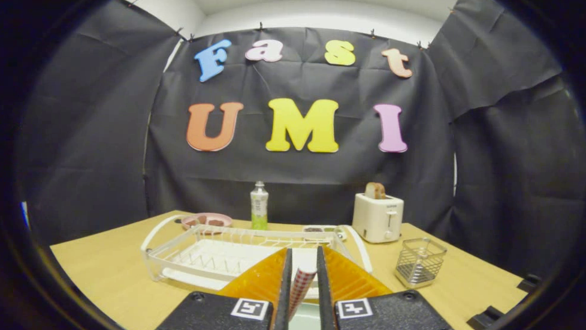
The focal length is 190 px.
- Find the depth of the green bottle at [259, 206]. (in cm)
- approx. 62.7 cm
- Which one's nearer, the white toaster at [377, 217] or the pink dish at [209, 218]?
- the white toaster
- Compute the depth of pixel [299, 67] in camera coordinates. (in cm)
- approx. 94.2 cm
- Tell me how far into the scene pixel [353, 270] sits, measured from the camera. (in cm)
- approx. 9.3 cm
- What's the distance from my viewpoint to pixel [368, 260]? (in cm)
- approx. 26.0 cm
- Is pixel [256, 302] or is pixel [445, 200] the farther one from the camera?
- pixel [445, 200]
